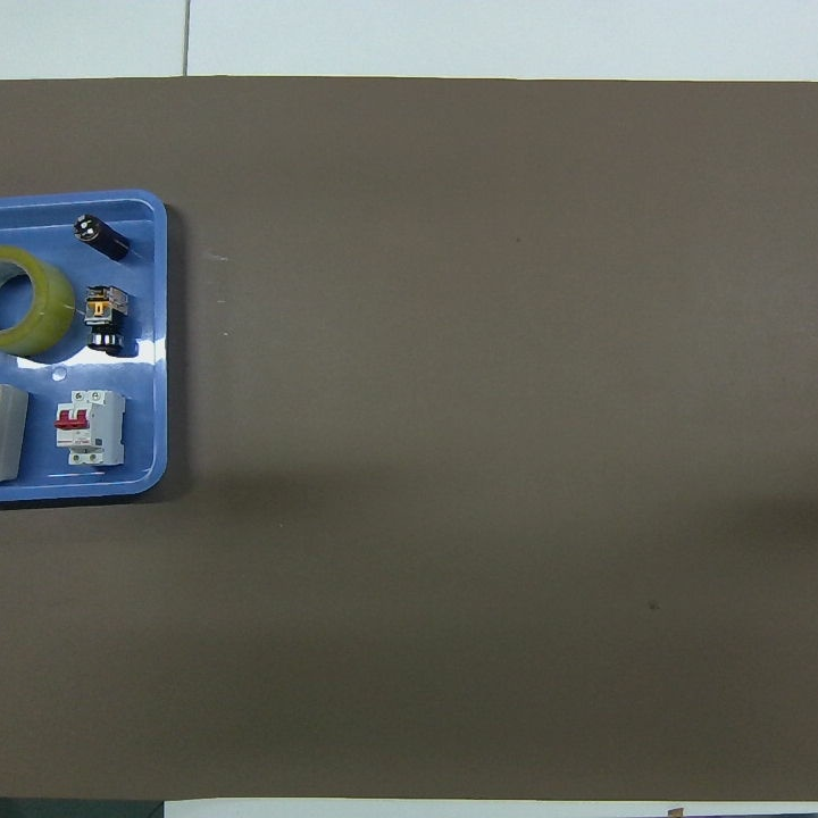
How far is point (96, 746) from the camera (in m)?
0.810
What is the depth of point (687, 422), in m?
0.851
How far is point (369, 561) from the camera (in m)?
0.841
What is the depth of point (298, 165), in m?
0.888
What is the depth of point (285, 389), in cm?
86.0
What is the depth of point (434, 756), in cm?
81.7
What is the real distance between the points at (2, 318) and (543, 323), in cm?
59.9
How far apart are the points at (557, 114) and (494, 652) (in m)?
0.604
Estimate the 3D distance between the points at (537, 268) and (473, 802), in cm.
57.7
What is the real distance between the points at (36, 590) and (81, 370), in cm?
24.0
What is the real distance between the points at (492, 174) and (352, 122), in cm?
17.2
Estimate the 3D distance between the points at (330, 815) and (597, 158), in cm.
76.7
